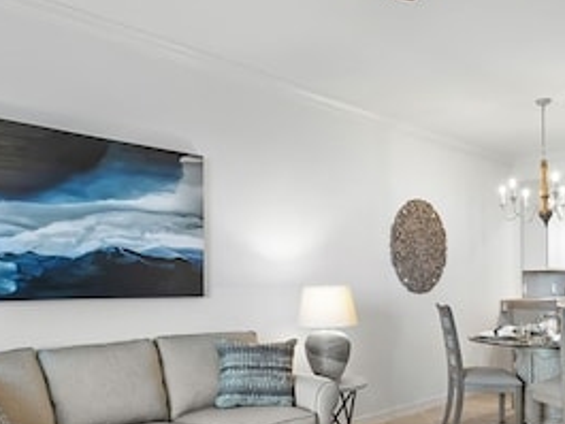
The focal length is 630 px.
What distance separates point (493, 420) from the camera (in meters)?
4.90

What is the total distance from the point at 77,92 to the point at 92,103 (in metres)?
0.09

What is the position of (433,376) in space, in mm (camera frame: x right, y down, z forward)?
(1413, 1528, 5545)

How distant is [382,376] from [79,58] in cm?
324

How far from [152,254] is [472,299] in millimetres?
3687

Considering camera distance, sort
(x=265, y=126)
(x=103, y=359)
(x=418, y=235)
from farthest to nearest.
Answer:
(x=418, y=235)
(x=265, y=126)
(x=103, y=359)

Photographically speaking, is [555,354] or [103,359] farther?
[555,354]

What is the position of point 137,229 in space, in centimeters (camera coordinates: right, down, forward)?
(-81, 12, 370)

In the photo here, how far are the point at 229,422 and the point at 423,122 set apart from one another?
344cm

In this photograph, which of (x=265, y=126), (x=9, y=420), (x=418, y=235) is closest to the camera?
(x=9, y=420)

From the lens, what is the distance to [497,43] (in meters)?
3.77

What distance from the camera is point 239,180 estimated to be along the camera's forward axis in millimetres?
4280

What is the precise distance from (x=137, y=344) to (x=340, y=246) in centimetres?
200

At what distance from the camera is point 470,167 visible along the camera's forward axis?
633 centimetres

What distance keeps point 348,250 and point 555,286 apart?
10.6 feet

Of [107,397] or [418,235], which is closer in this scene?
[107,397]

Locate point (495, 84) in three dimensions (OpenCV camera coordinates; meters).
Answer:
(1.53, -0.89, 4.45)

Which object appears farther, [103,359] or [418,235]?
[418,235]

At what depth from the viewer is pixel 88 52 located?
3686 millimetres

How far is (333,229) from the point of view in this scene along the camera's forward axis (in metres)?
4.87

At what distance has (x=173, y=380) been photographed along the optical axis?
3.33 metres

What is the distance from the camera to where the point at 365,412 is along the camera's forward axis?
4.86 m

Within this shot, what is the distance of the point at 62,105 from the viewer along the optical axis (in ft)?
11.7
